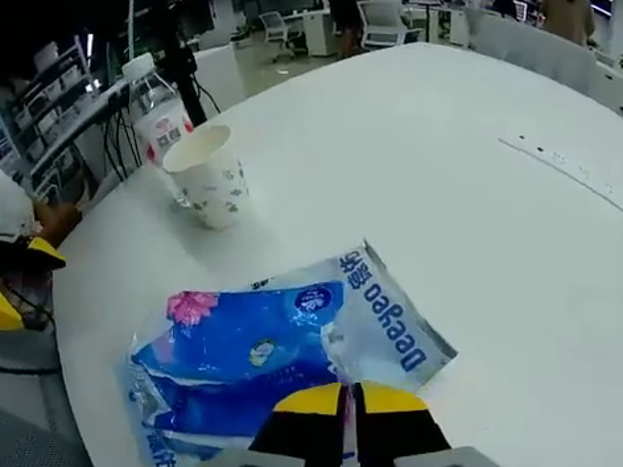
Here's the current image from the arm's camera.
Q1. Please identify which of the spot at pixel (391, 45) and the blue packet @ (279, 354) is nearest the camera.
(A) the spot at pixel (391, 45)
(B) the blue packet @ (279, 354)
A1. (B)

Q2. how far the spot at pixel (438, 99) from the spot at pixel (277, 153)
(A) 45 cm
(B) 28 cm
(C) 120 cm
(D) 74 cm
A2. (B)

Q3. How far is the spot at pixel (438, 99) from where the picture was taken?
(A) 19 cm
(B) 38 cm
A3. (B)

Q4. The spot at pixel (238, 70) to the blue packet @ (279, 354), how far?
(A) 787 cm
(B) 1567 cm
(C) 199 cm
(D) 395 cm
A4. (C)

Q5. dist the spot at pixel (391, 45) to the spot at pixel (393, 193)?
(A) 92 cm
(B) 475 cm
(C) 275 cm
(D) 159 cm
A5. (C)

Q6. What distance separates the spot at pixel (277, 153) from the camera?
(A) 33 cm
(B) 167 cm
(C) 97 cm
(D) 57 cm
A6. (A)

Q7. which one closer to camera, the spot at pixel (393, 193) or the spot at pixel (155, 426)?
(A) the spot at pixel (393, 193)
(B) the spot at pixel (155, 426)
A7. (B)

